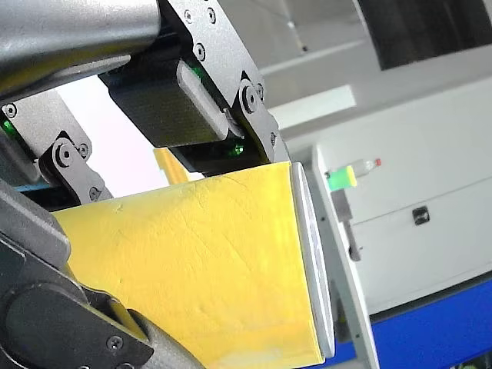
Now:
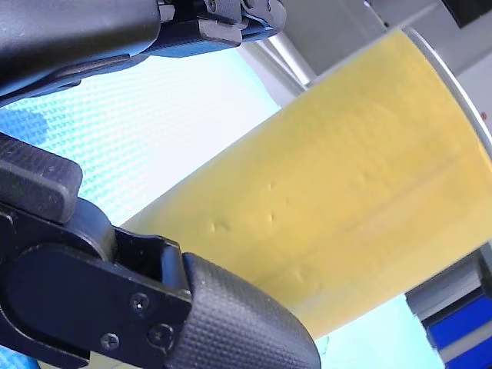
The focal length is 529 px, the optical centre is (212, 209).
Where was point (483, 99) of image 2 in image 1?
[384, 145]
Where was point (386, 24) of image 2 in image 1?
[303, 49]
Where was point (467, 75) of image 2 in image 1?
[373, 118]
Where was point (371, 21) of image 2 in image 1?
[289, 42]
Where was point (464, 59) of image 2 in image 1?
[376, 101]
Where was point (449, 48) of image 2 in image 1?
[362, 87]
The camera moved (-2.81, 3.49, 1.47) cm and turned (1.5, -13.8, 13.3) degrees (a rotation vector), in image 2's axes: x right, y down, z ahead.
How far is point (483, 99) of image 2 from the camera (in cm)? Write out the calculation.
Same point in image 1: (384, 145)
Lens distortion: too large to triangulate
Depth by eye ≈ 210.7 cm
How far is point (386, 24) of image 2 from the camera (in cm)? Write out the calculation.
Same point in image 1: (303, 49)
Lens distortion: too large to triangulate
Depth by eye ≈ 223.1 cm
